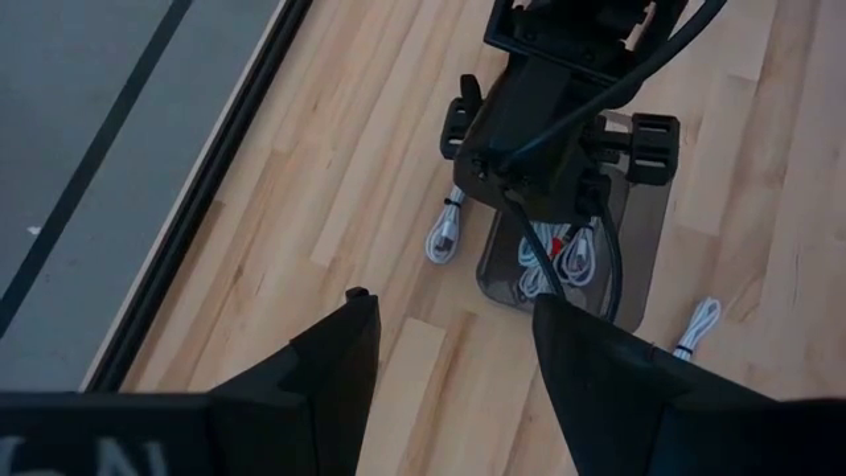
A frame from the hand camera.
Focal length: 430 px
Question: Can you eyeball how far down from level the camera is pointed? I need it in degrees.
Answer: 75 deg

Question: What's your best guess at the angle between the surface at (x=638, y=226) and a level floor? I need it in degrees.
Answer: 0 deg

